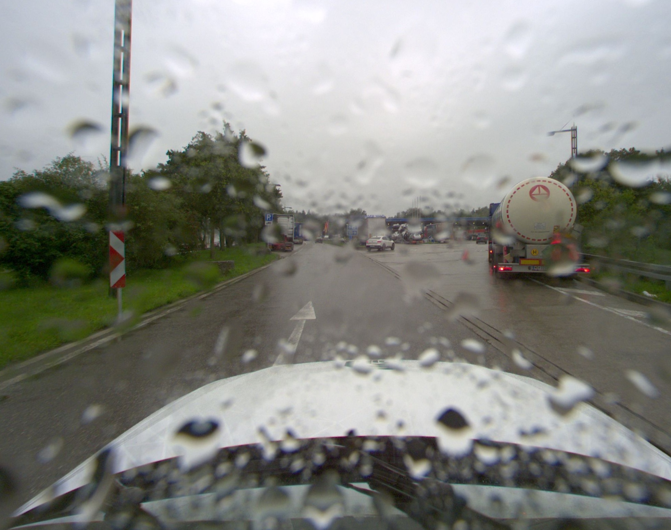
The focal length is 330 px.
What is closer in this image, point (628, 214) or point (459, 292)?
point (459, 292)

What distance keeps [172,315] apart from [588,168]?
42572mm

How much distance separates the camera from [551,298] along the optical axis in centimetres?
748

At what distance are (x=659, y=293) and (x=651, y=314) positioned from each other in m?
1.31

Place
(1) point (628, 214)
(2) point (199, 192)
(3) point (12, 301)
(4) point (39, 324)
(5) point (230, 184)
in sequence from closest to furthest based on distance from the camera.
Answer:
(4) point (39, 324) → (3) point (12, 301) → (2) point (199, 192) → (5) point (230, 184) → (1) point (628, 214)

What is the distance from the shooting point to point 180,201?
596 inches

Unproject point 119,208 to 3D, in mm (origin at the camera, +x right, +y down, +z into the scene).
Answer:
(-7763, -2081, 12793)

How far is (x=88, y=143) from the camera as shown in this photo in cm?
583

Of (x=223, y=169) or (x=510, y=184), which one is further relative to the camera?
(x=223, y=169)

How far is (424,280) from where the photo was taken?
11113mm

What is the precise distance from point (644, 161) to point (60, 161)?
54.4m

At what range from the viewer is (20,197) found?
35.3ft

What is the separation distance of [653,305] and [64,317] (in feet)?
37.5

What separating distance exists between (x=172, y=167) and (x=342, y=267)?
19.2 meters

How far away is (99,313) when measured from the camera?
6431 mm

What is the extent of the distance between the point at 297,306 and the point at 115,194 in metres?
9.43

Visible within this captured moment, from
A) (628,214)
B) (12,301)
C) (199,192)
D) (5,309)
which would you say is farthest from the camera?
(628,214)

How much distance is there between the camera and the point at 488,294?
8.16m

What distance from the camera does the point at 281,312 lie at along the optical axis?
23.1 feet

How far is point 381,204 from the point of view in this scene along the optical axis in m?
44.3

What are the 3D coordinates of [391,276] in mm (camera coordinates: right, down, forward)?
(2198, 417, 12638)

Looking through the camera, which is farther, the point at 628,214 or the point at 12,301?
the point at 628,214

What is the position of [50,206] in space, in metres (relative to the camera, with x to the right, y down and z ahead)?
(-8.98, -1.88, 11.41)
